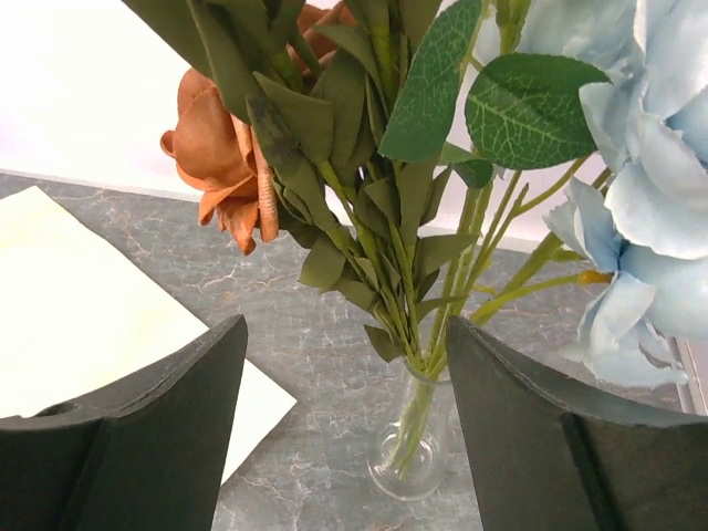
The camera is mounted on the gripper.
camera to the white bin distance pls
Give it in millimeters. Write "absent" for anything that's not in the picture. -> absent
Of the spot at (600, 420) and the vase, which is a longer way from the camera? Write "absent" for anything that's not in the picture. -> the vase
